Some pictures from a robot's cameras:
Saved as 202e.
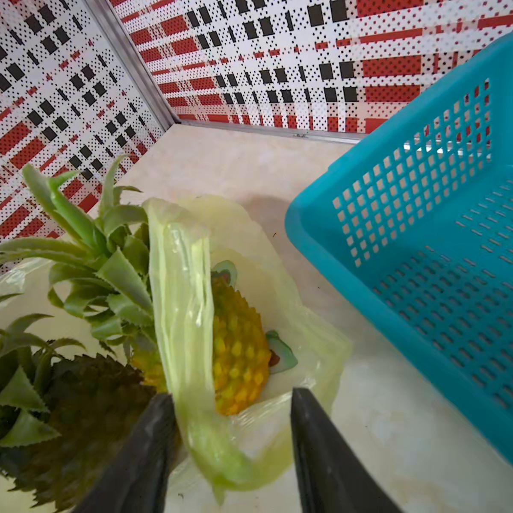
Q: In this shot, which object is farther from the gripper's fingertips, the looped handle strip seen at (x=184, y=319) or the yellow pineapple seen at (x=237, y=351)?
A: the yellow pineapple
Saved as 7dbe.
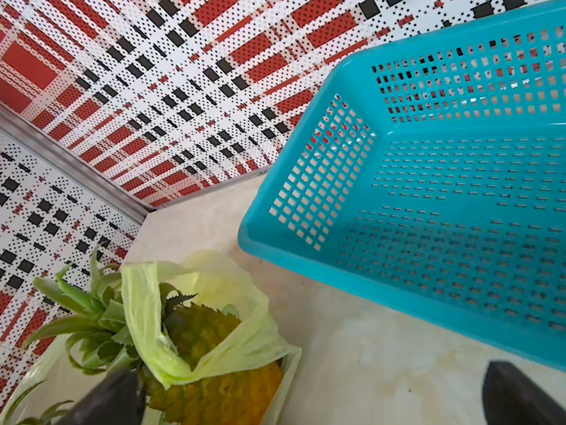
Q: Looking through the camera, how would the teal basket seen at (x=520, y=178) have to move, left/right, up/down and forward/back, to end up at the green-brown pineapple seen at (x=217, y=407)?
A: 27.6 cm left, 18.1 cm down, 3.3 cm back
